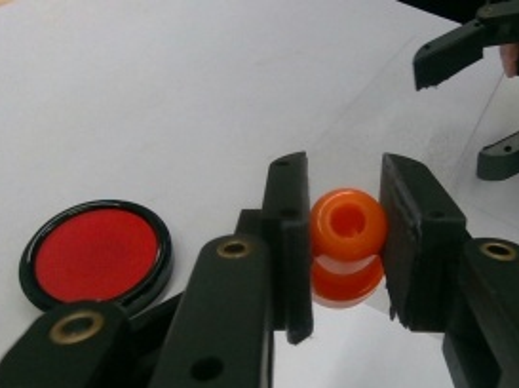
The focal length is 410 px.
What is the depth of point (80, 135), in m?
0.263
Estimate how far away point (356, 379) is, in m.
0.192
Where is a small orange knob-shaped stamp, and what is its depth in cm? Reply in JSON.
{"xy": [346, 215], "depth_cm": 10.5}
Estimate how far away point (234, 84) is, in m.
0.315
